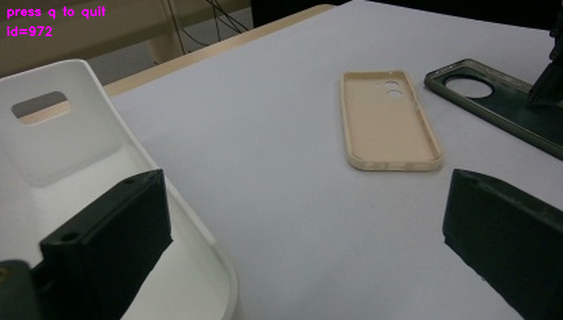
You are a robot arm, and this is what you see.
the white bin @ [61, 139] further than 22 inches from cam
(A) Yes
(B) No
(B) No
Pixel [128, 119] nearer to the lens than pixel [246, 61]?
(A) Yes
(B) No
(A) Yes
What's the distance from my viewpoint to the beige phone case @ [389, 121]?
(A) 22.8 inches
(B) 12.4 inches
(B) 12.4 inches
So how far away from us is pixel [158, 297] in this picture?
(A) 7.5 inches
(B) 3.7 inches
(A) 7.5 inches
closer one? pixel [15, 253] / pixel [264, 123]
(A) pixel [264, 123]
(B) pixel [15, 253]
(B) pixel [15, 253]
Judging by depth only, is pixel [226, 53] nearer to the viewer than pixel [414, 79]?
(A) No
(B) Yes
(A) No
